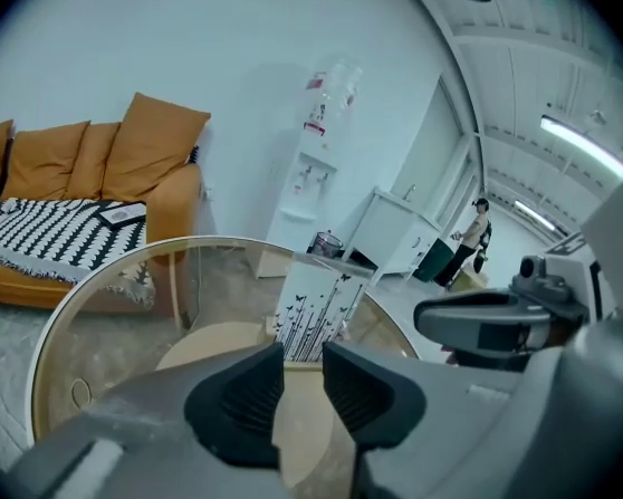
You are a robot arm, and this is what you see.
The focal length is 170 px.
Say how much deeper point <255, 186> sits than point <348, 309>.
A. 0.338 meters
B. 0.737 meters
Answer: B. 0.737 meters
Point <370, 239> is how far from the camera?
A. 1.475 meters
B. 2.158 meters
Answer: A. 1.475 meters
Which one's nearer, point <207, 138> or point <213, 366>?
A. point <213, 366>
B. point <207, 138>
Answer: A. point <213, 366>
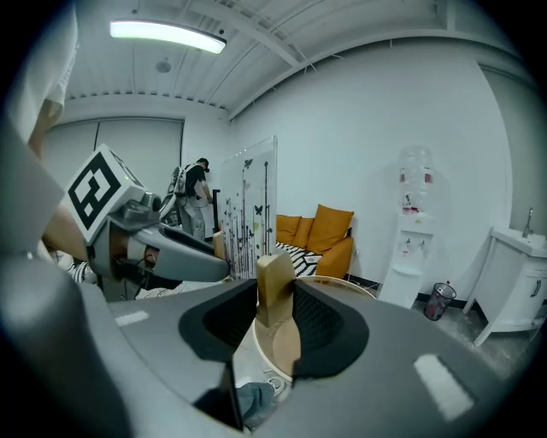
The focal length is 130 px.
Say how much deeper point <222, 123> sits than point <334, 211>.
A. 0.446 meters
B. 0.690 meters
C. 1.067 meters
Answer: C. 1.067 meters
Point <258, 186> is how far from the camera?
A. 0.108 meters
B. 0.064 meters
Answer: A. 0.108 meters
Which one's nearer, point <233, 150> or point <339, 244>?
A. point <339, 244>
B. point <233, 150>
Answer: A. point <339, 244>
